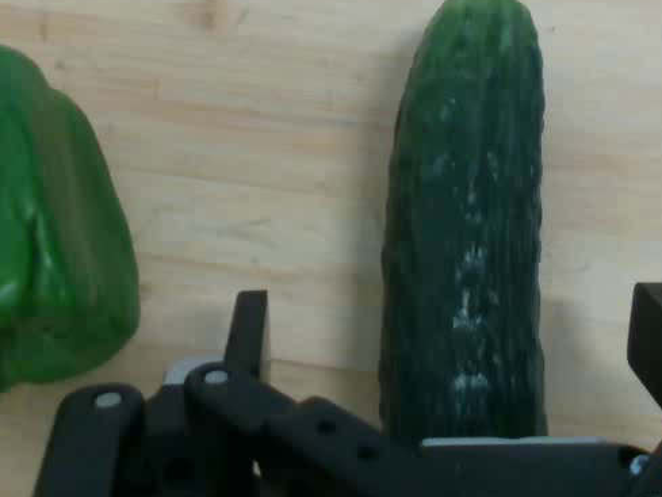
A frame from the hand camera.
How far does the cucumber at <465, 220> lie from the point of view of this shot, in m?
0.192 m
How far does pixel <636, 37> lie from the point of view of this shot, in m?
0.247 m
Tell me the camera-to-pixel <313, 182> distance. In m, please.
0.236 m
